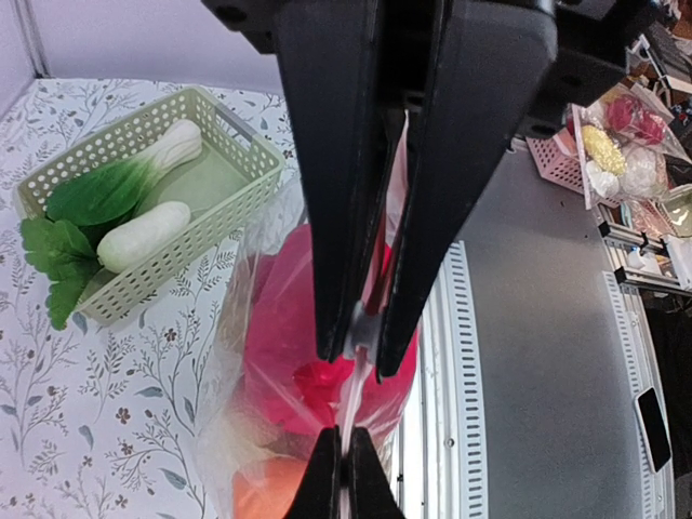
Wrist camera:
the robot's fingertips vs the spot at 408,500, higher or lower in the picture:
higher
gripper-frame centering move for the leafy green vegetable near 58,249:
left by 10.9 inches, then down by 1.2 inches
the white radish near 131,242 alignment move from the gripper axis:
left by 8.8 inches, then down by 1.9 inches
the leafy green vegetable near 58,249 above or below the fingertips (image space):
above
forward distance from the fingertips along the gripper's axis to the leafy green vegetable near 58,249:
7.8 inches
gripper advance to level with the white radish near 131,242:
9.9 inches
